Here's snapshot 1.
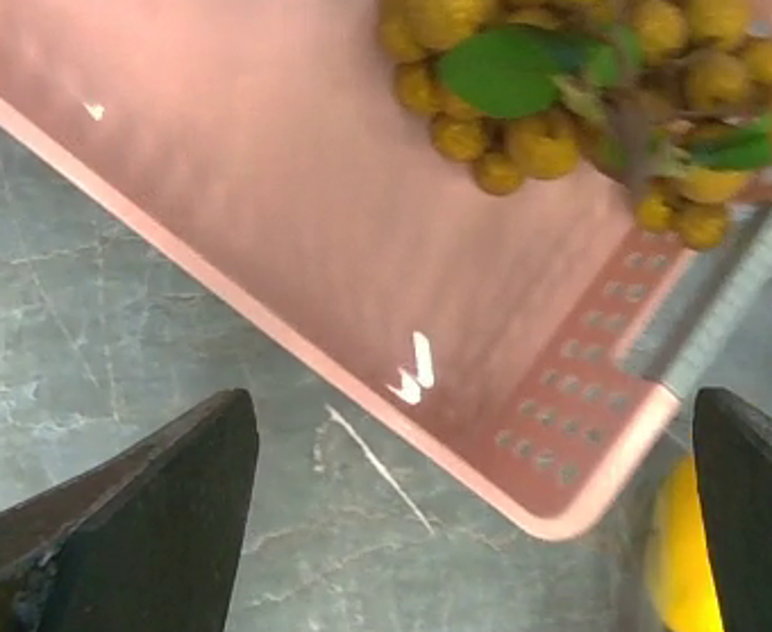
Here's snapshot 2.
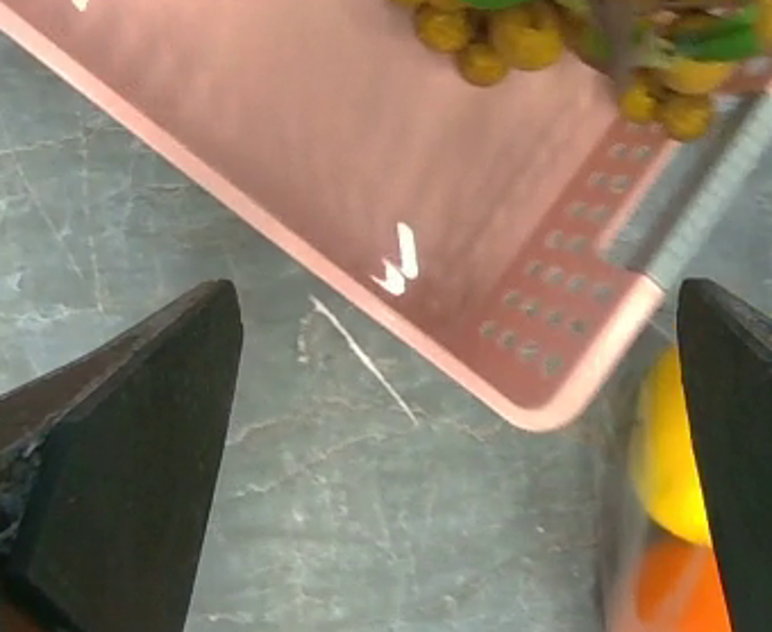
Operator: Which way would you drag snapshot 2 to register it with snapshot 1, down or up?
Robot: down
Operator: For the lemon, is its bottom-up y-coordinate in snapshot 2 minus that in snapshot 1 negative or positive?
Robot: positive
